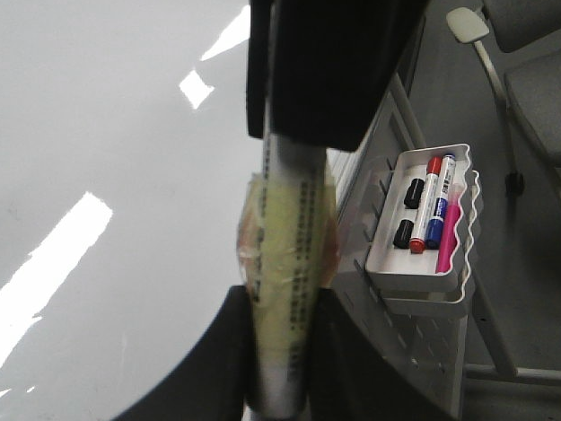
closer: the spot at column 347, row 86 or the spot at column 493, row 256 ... The spot at column 347, row 86
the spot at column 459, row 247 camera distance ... 44 centimetres
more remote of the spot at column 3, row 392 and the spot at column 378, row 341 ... The spot at column 378, row 341
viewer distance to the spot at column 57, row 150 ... 29 centimetres
